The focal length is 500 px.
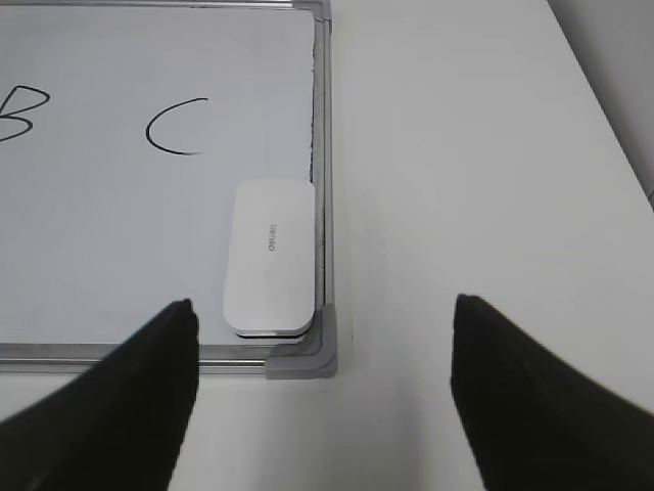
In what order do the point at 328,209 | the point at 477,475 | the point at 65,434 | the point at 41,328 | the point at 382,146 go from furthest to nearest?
the point at 382,146, the point at 328,209, the point at 41,328, the point at 477,475, the point at 65,434

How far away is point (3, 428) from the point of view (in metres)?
0.070

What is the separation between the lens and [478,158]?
0.459m

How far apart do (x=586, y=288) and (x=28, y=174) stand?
1.508ft

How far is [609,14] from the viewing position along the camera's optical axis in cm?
53.1

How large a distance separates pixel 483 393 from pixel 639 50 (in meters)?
0.506

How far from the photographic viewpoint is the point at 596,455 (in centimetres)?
6.4

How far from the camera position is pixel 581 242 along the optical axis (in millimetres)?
403

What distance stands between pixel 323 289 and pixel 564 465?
29.4 cm

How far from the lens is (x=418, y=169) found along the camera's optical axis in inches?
17.69

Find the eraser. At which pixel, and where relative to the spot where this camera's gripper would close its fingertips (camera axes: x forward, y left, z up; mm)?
(271, 259), offset (233, 40, 2)

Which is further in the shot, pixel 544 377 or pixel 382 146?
pixel 382 146

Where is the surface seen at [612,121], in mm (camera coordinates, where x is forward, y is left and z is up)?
(510, -286, 106)

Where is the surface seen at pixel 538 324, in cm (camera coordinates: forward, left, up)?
(35.9, -14.8, -7.0)

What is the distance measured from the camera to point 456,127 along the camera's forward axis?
1.586ft

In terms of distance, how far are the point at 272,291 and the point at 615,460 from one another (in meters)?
0.287

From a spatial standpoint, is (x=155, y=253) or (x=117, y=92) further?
(x=117, y=92)

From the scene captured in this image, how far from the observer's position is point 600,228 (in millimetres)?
412
